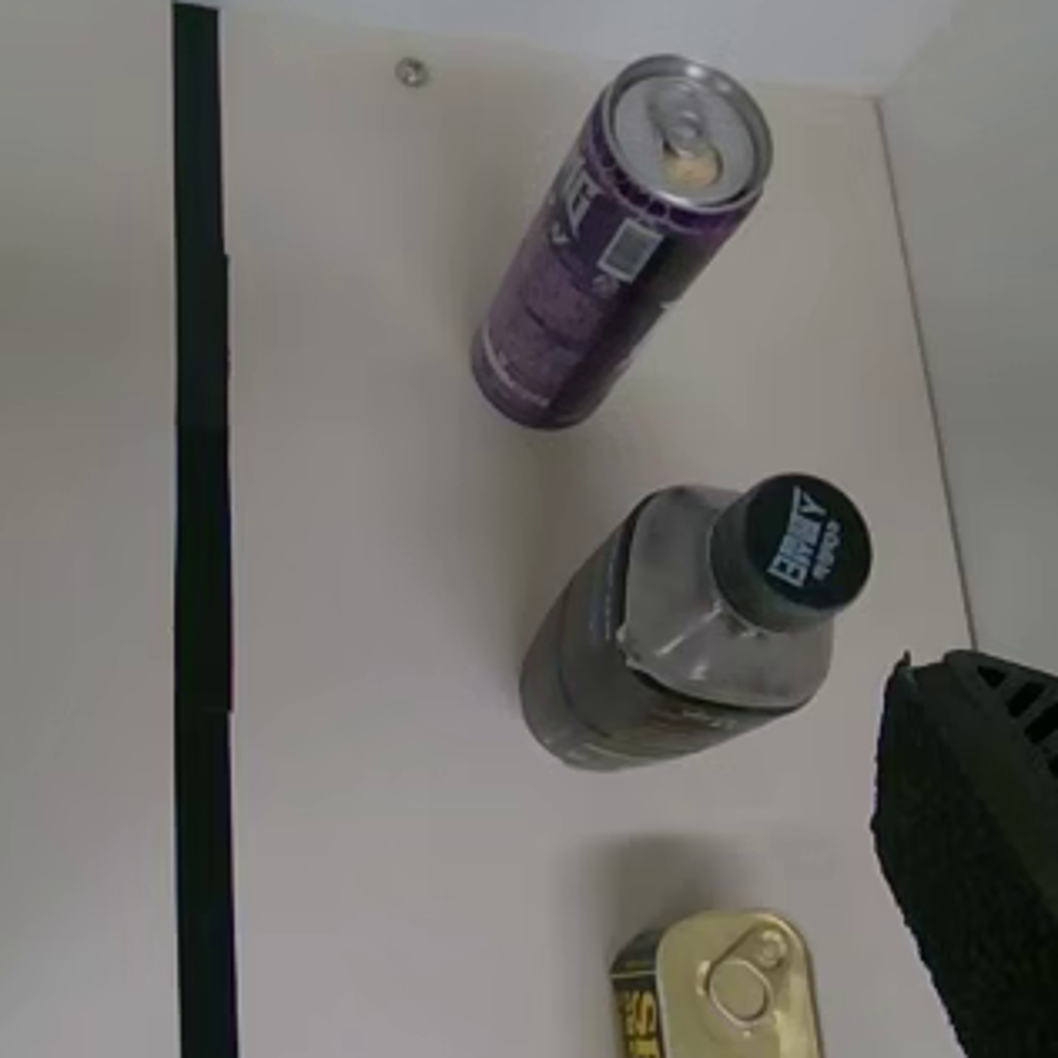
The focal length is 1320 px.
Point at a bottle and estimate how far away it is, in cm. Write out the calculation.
Location: (691, 631)
Opposite edges: (646, 500), (738, 730)
Apparent size = sqrt((738 - 646)^2 + (730 - 500)^2) = 248 px
True size: about 7.2 cm
Distance from the camera = focal length * true size / apparent size = 1320 * 7.2 / 248 = 38.3 cm
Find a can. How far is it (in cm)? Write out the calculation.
Location: (661, 179)
Opposite edges: (544, 206), (689, 284)
Apparent size = sqrt((689 - 544)^2 + (284 - 206)^2) = 165 px
True size: about 5.2 cm
Distance from the camera = focal length * true size / apparent size = 1320 * 5.2 / 165 = 41.6 cm
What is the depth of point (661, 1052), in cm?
41.7
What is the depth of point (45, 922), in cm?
41.4
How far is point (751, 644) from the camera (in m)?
0.360
